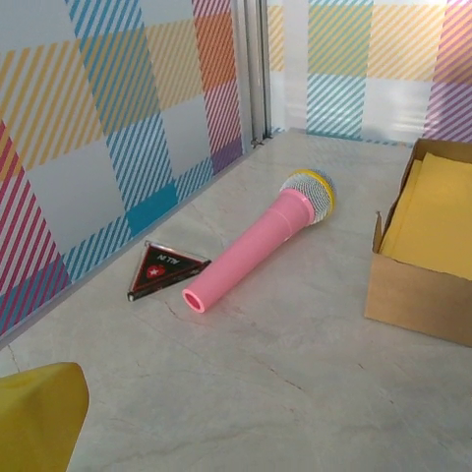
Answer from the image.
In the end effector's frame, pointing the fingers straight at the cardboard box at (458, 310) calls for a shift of 4.3 inches to the right and 2.7 inches down.
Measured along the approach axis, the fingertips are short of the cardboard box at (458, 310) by 4.7 inches.
